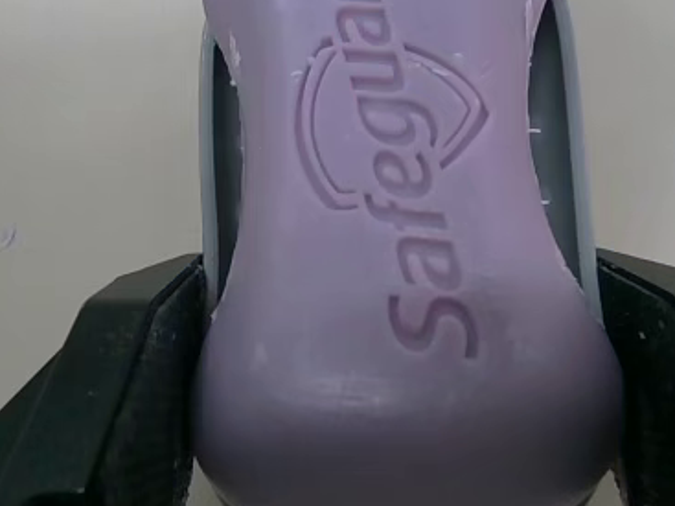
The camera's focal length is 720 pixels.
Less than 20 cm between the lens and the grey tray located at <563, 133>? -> Yes
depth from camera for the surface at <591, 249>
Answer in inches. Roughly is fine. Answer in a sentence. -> Measured from the camera, the surface at <591, 249> is 4 in away.
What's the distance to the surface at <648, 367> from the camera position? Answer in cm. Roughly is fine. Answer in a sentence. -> In camera coordinates, the surface at <648, 367> has a depth of 8 cm.
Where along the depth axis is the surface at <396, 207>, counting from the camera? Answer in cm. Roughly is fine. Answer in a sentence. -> The surface at <396, 207> is at a depth of 8 cm.
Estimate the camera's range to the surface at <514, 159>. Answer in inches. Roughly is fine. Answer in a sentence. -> Measured from the camera, the surface at <514, 159> is 3 in away.
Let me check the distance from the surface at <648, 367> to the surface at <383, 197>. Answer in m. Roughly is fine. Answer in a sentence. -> Measured in 3D, the distance from the surface at <648, 367> to the surface at <383, 197> is 0.03 m.
